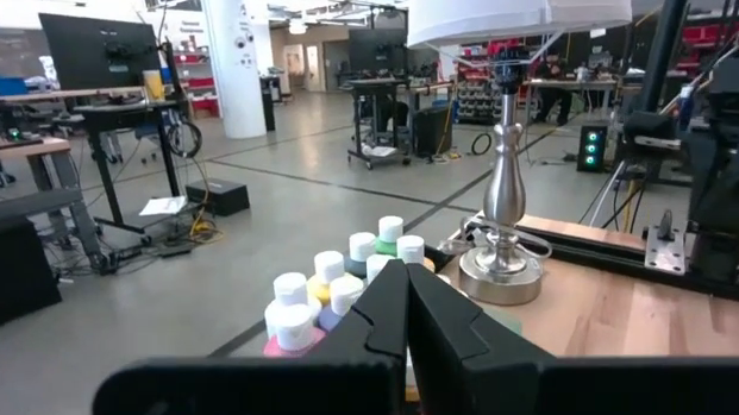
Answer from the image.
**Pick the farther one: point 175,137 or point 331,114.**
point 331,114

**Along the viewing direction, how far away is point 331,302 (metres)?**
0.32

**How far is point 186,324 from me, looking through this camera (metres)?**
1.96

**Can you see whether point 91,112 or point 20,176 is farther from the camera?**
point 20,176

**What distance separates point 687,94 from the camera (metres)?**
0.92

**Determine the distance from point 331,114 to point 331,302. I need it in metres.**
7.14

